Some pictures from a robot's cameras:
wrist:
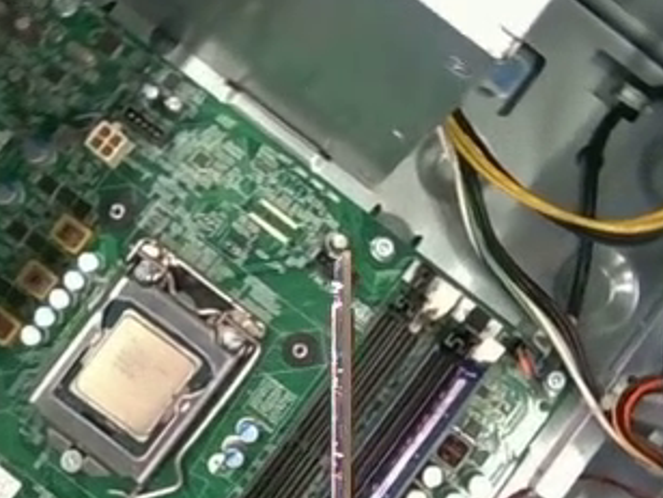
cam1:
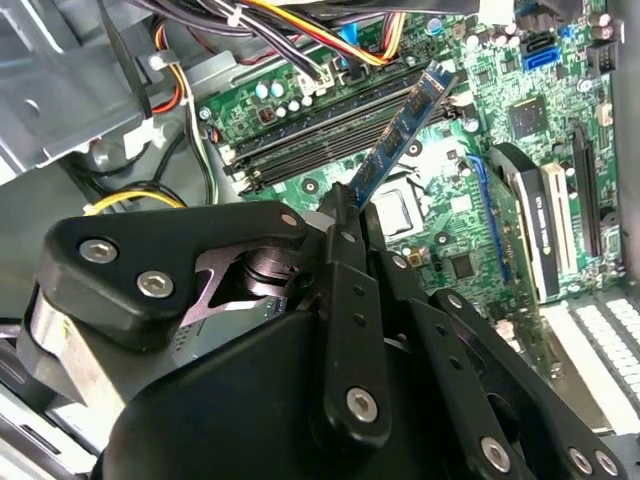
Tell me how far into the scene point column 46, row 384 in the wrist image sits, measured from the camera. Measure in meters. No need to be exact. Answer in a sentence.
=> The range from the camera to point column 46, row 384 in the wrist image is 0.27 metres.
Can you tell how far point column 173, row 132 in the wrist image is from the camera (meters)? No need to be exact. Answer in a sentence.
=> Point column 173, row 132 in the wrist image appears at a camera distance of 0.28 metres.
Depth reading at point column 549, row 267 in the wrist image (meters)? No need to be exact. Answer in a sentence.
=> Looking through the camera, point column 549, row 267 in the wrist image is about 0.30 metres away.
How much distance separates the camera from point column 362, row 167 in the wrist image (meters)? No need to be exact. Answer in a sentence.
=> From where the picture was taken, point column 362, row 167 in the wrist image is about 0.27 metres away.
